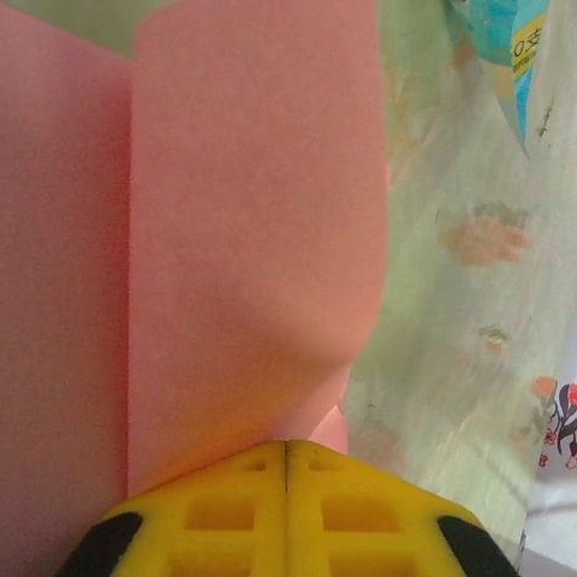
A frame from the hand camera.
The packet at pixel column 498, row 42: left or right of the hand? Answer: right
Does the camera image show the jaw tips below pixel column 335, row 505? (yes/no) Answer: no
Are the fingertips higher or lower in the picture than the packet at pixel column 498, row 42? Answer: lower
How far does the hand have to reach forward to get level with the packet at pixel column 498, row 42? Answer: 5.8 cm
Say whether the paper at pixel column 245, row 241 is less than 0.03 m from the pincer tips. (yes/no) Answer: no
